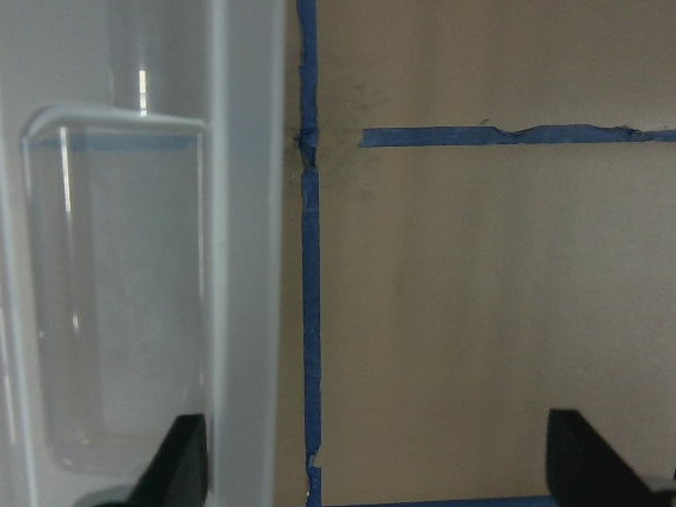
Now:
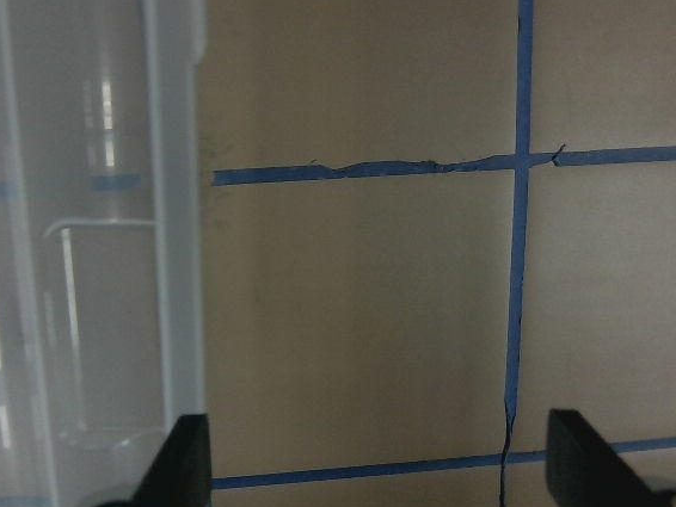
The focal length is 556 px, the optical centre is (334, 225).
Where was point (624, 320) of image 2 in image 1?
out of view
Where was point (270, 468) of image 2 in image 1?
[395, 495]
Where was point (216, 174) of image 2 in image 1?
[366, 133]
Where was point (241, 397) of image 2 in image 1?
[370, 409]
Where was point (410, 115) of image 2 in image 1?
[606, 68]
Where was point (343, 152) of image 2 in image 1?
[521, 111]
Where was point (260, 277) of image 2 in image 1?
[407, 263]
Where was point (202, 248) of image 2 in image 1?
[340, 225]
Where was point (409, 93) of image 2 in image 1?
[607, 41]
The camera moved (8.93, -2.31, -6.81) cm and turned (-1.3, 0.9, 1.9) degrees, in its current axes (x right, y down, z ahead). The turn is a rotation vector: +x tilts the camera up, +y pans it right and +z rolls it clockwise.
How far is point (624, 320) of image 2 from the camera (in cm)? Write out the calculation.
In image 1: out of view, so can't triangulate
Depth by eye ≈ 41.8 cm
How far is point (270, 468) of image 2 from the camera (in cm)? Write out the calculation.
In image 1: (395, 495)
Lens distortion: small
With the camera's turn undone = (395, 495) rotated by (1.3, -0.9, -1.9) degrees = (394, 477)
Shift in x = 394 − 270 = 124 px
Pixels from centre = 394 − 334 = 60 px
Depth = (focal length × move right − pixels from centre × move ahead) ÷ shift = (556 × 8.93 − 60 × (-6.81)) ÷ 124 = (4965.08 − (-408.6)) ÷ 124 = 5373.68 ÷ 124 = 43.3 cm
